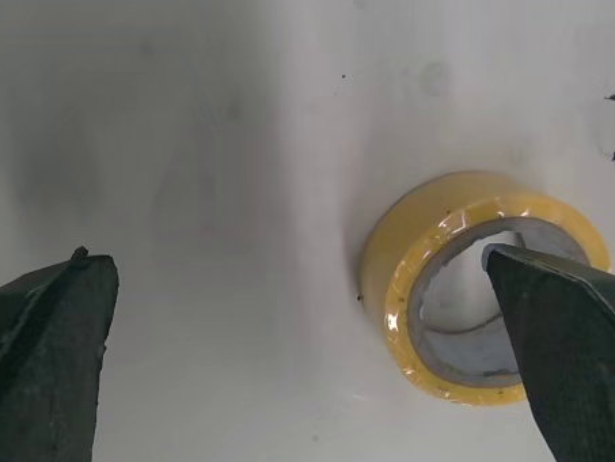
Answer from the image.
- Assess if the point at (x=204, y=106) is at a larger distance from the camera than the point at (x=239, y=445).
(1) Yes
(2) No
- (2) No
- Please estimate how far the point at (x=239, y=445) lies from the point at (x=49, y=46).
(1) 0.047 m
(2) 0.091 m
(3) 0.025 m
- (2) 0.091 m
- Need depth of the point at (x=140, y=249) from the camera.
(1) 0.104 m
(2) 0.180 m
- (1) 0.104 m
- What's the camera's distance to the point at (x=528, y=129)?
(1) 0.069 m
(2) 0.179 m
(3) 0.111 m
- (3) 0.111 m
